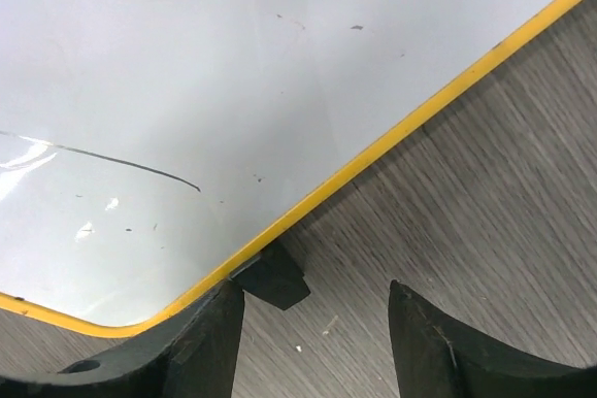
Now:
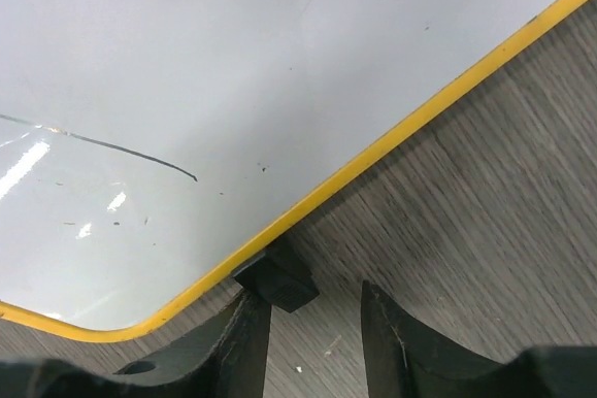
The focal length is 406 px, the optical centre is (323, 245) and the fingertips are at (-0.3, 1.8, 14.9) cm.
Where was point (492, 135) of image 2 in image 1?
[475, 126]
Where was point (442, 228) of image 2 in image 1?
[430, 213]
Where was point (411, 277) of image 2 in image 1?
[403, 260]
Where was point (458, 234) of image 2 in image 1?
[445, 218]
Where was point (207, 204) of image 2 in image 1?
[209, 212]
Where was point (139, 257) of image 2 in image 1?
[146, 259]
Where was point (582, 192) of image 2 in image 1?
[560, 179]
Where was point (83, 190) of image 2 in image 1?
[92, 201]
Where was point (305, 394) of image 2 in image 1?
[305, 372]
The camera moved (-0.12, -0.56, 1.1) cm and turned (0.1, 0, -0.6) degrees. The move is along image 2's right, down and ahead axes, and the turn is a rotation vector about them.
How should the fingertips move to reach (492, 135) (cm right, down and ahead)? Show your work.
Match in image 1: (475, 126)
Lens distortion: small
With the camera's turn undone = (475, 126) rotated by (-0.1, 0, 0.6) degrees = (476, 128)
Parallax in x = 476 − 492 = -16 px
Pixels from centre = 476 − 323 = 153 px
Depth = (focal length × move right − pixels from centre × move ahead) ÷ parallax = (406 × (-0.12) − 153 × 1.1) ÷ (-16) = (-48.72 − 168.3) ÷ (-16) = -217.02 ÷ (-16) = 13.6 cm
Right of the camera = (x − centre x) × depth ÷ focal length = (492 − 323) × 13.6 ÷ 406 = 5.7 cm
Down from the camera = (y − centre y) × depth ÷ focal length = (135 − 245) × 13.6 ÷ 406 = -3.7 cm
Offset = (right, down, depth) − fingertips = (5.7, -3.7, 13.6) − (-0.3, 1.8, 14.9) = (6.0, -5.5, -1.3) cm
Between the fingers? no
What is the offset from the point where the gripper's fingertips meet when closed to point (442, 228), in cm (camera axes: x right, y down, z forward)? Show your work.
Match in image 1: (430, 213)
Lens distortion: small
With the camera's turn undone = (430, 213) rotated by (-0.1, 0, 0.6) degrees = (430, 215)
Parallax in y = 215 − 228 = -13 px
Pixels from centre = 215 − 245 = -30 px
Depth = (focal length × move down − pixels from centre × move ahead) ÷ parallax = (406 × (-0.56) − (-30) × 1.1) ÷ (-13) = (-227.36 − (-33)) ÷ (-13) = -194.36 ÷ (-13) = 15.0 cm
Right of the camera = (x − centre x) × depth ÷ focal length = (442 − 323) × 15.0 ÷ 406 = 4.4 cm
Down from the camera = (y − centre y) × depth ÷ focal length = (228 − 245) × 15.0 ÷ 406 = -0.6 cm
Offset = (right, down, depth) − fingertips = (4.4, -0.6, 15.0) − (-0.3, 1.8, 14.9) = (4.7, -2.4, 0.1) cm
Between the fingers? no
